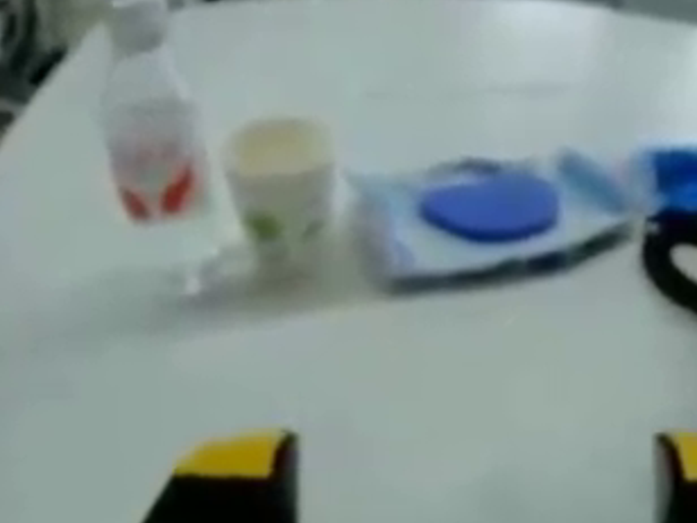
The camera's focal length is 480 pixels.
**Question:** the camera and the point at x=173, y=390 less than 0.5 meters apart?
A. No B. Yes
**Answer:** B.

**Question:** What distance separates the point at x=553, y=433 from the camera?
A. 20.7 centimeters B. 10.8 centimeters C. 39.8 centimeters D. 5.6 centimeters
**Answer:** A.

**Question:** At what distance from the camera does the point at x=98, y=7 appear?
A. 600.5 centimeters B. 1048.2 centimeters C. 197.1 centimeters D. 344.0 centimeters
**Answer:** C.

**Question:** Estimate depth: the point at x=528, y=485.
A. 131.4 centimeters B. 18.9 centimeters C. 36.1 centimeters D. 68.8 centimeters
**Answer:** B.

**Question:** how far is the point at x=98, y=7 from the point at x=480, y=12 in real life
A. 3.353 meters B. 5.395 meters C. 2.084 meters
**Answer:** C.

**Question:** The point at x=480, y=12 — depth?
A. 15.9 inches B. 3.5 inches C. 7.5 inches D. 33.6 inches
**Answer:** D.

